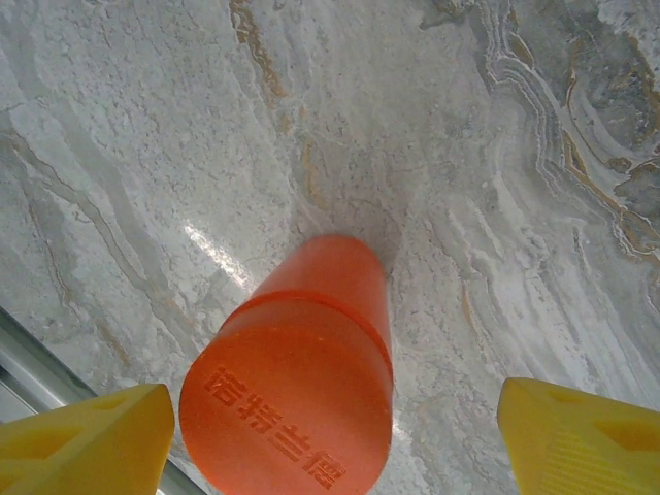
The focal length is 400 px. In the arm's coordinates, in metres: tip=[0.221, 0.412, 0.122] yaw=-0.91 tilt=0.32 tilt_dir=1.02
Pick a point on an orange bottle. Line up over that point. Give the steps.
Orange bottle: pixel (285, 407)
Going straight down, the gripper lands at: (335, 400)
Offset right in the image ≈ -0.012 m
Offset up in the image ≈ -0.001 m
Image right, in the arm's axes = (cos(yaw), sin(yaw)) = (cos(-0.91), sin(-0.91)) = (0.614, -0.790)
Image up, in the arm's axes = (-sin(yaw), cos(yaw)) = (0.790, 0.614)
Move = offset right × image right + offset up × image up = -0.012 × (0.614, -0.790) + (-0.001) × (0.790, 0.614) = (-0.008, 0.009) m
Target = tip + move = (0.221, 0.412) + (-0.008, 0.009) = (0.213, 0.421) m
Distance to move = √((-0.008)² + 0.009²) = 0.012 m
Lined up already (within 0.02 m)? 0.012 < 0.02, so yes
